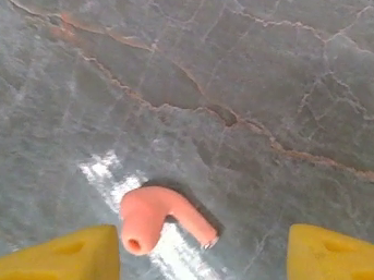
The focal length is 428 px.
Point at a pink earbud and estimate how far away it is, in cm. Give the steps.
Position in the image: (157, 219)
Opposite edges: (122, 222), (200, 213)
Size in pixels = √((200 − 122)² + (222 − 213)²) = 79 px
Real size ≈ 2.5 cm
Depth = focal length × real size / size in pixels = 428 × 2.5 / 79 = 13.5 cm
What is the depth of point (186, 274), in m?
0.14
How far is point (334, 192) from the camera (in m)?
0.13
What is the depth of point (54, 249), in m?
0.08
